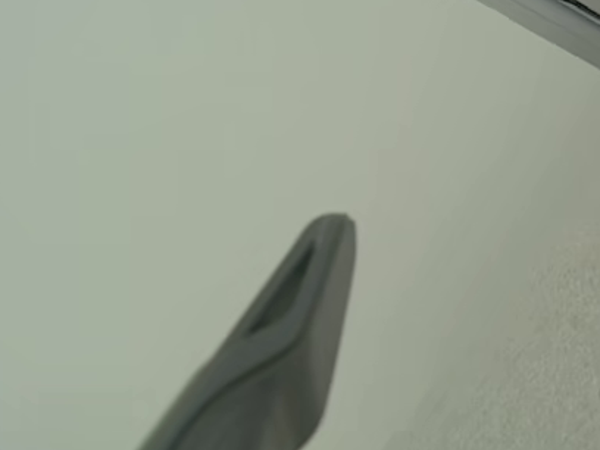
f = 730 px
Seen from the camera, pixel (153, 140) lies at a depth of 84 cm.
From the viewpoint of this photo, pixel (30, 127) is 87 cm away.
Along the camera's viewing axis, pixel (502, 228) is 80 cm out.
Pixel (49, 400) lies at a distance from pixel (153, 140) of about 50 cm.
